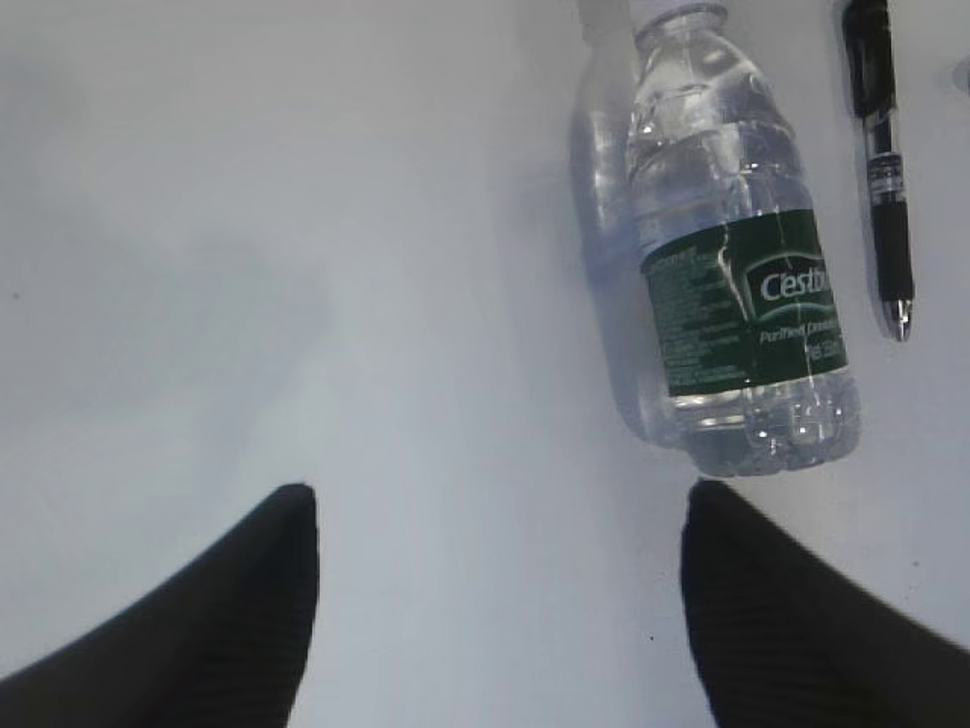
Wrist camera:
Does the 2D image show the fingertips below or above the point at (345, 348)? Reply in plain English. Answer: In the 2D image, the fingertips are below the point at (345, 348).
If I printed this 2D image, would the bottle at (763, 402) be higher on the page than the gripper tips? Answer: Yes.
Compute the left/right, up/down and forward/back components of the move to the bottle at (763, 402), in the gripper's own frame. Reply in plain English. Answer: The fingertips will meet the bottle at (763, 402) after a gripper-frame move of 0.086 m to the right, 0.032 m down and 0.117 m forward.
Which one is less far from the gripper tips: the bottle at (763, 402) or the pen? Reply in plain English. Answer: Of the bottle at (763, 402) and the pen, the fingers are closer to the bottle.
